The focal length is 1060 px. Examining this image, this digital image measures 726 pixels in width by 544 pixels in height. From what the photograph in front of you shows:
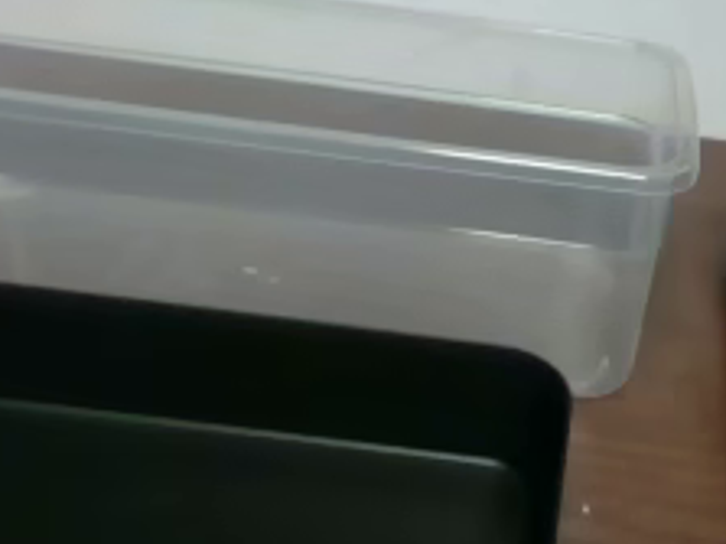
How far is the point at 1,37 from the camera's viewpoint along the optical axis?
495 mm

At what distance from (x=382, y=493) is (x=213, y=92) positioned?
0.220 metres

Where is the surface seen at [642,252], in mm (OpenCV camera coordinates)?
(93, -7, 345)

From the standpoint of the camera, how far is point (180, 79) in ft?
1.616

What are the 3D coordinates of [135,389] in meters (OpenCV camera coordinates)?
(-0.072, 0.039, 0.375)

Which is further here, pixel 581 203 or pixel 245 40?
pixel 245 40

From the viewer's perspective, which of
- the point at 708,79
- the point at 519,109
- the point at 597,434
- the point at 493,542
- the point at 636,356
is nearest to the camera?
the point at 493,542

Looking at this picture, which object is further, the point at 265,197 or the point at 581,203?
the point at 265,197

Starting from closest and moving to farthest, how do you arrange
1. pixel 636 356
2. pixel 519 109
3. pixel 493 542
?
pixel 493 542, pixel 636 356, pixel 519 109

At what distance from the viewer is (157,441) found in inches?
14.48

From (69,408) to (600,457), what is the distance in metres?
0.178

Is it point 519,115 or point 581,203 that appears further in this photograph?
point 519,115

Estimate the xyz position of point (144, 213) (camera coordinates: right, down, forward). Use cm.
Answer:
(-6.8, -1.9, 37.5)

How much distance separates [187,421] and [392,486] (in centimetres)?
7.5

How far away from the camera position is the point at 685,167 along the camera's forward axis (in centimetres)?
32.9

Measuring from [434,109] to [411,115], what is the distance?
0.035 ft

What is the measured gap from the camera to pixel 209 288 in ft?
1.280

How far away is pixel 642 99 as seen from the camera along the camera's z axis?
0.425 m

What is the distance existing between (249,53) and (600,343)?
208 millimetres

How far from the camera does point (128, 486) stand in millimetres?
350

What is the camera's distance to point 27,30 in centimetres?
49.3

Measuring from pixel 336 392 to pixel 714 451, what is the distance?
133 millimetres

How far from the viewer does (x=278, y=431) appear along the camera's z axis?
0.369 metres
